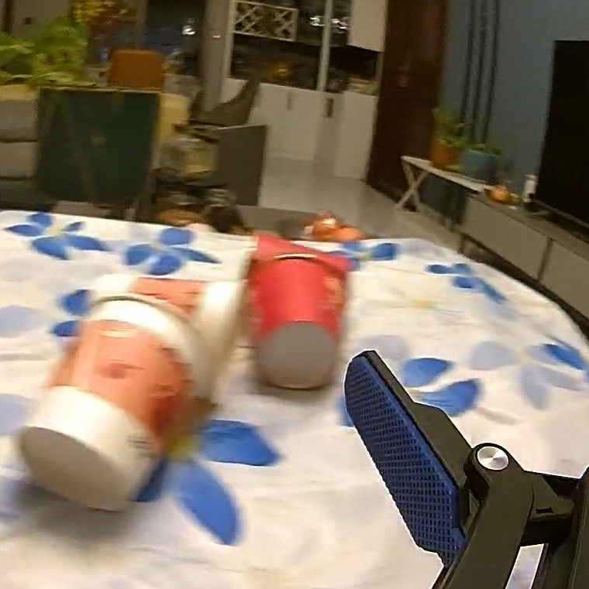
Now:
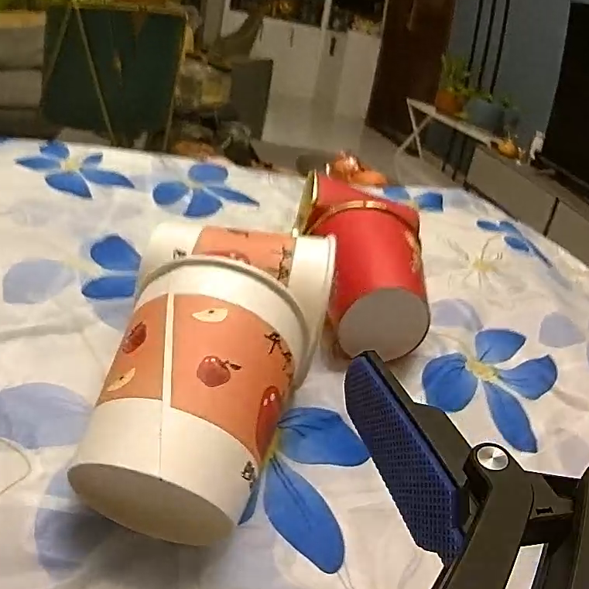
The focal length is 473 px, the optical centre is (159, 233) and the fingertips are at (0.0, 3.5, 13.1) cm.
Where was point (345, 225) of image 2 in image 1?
[270, 272]
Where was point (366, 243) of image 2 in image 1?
[285, 286]
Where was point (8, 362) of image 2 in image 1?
out of view
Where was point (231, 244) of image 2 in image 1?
[153, 287]
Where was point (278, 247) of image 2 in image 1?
[191, 289]
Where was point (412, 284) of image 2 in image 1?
[323, 319]
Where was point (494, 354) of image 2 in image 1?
[417, 379]
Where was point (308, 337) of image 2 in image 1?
[211, 362]
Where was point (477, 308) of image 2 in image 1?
[407, 340]
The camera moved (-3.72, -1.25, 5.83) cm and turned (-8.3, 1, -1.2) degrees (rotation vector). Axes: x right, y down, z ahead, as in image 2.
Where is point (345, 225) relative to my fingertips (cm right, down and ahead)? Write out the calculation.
Same point in image 1: (270, 272)
Lens distortion: too large to triangulate
Depth ≈ 26.7 cm
Right of the camera ≈ 11.1 cm
Down from the camera ≈ -0.5 cm
Offset = (right, down, depth) - fingertips = (11.1, -0.5, 26.7) - (0.0, 3.5, 13.1) = (11.1, -4.0, 13.6) cm
Between the fingers? no
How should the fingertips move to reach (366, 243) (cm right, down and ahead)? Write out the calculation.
Same point in image 1: (285, 286)
Lens distortion: too large to triangulate
Depth ≈ 24.6 cm
Right of the camera ≈ 11.6 cm
Down from the camera ≈ 0.6 cm
Offset = (right, down, depth) - fingertips = (11.6, 0.6, 24.6) - (0.0, 3.5, 13.1) = (11.6, -2.9, 11.5) cm
Between the fingers? no
